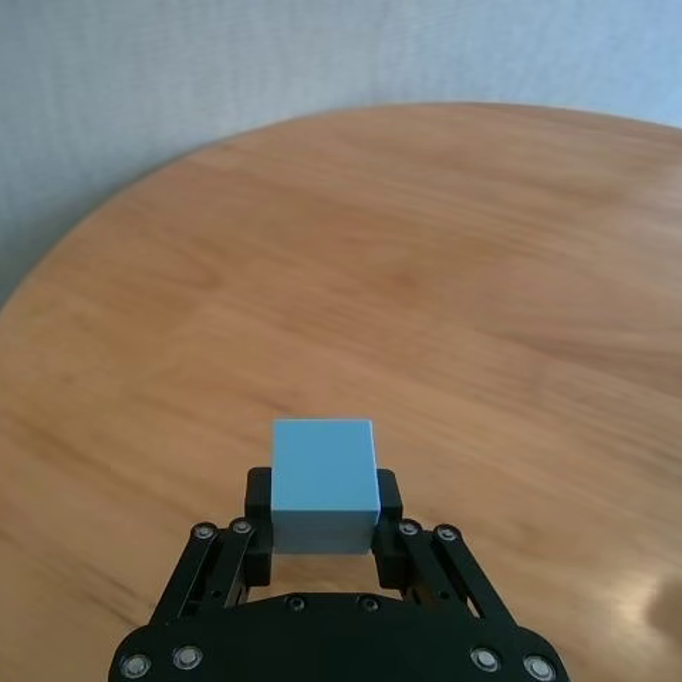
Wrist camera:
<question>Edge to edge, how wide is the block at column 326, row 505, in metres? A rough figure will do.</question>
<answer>0.03 metres</answer>
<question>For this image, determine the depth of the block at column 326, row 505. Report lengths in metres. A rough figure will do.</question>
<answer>0.14 metres</answer>
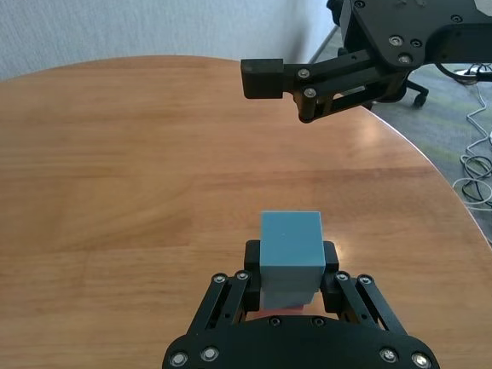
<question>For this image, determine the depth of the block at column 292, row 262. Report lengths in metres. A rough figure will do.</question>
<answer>0.15 metres</answer>
